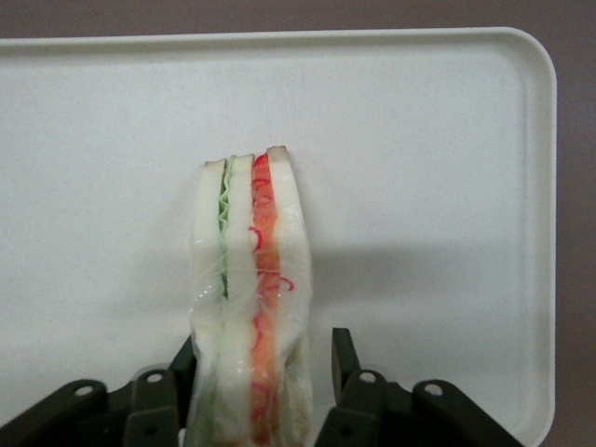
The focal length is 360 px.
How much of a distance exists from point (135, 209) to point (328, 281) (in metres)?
0.12

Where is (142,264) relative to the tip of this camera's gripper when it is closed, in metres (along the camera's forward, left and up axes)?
(0.041, 0.077, 0.032)

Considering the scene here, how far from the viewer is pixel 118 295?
20.5 centimetres

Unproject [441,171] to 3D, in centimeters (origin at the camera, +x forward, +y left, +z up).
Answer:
(21.7, -8.5, 3.4)

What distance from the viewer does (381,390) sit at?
10.8cm

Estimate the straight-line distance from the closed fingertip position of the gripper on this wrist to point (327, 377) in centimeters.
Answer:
7.5

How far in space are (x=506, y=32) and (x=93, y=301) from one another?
0.931ft

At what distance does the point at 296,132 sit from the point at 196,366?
13.3 centimetres

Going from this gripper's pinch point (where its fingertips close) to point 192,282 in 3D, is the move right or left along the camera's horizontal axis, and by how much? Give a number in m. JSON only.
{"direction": "left", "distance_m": 0.030}

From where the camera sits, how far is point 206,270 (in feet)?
0.46

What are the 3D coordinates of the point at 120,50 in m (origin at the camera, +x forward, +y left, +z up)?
(0.193, 0.097, 0.096)

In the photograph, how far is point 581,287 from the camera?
0.774ft

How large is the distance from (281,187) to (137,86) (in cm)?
10.6

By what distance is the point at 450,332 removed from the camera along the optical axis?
228 mm

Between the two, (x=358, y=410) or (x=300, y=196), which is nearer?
(x=358, y=410)

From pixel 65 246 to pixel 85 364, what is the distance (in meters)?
0.07

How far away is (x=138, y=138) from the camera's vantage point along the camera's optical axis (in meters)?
0.20

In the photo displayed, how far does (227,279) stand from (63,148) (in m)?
0.13

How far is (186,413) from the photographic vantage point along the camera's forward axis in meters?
0.12

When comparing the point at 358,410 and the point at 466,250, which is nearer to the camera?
the point at 358,410

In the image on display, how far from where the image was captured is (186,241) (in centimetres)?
20.5

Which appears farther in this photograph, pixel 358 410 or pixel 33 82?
pixel 33 82

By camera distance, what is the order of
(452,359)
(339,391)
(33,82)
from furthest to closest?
(452,359)
(33,82)
(339,391)

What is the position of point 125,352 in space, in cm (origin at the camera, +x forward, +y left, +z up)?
(20.8, 10.2, -7.2)

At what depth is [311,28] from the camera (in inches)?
8.00

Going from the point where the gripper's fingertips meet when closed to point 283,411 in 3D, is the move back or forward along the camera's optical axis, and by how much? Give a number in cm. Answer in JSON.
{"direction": "back", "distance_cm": 3.9}

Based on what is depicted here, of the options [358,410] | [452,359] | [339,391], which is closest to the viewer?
[358,410]
